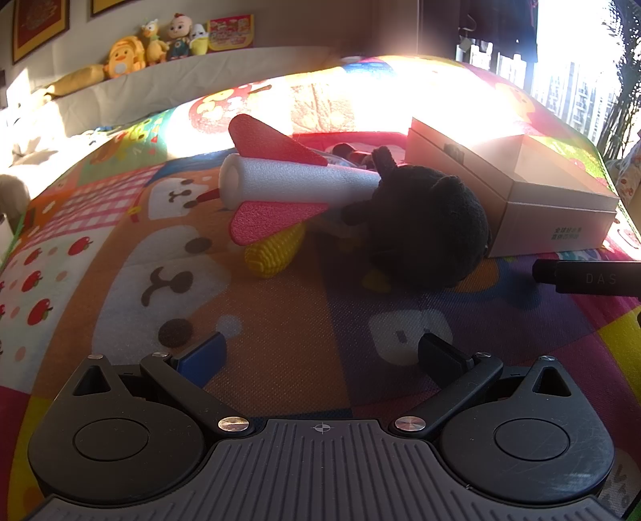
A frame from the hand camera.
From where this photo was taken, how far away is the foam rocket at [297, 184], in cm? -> It's 16.5cm away.
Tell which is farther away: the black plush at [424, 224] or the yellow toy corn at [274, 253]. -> Probably the yellow toy corn.
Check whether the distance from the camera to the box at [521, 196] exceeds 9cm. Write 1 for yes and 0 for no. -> 1
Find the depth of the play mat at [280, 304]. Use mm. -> Its depth is about 181mm.
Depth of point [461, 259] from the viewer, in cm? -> Depth: 15.4cm.
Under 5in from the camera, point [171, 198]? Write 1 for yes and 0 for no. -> 0
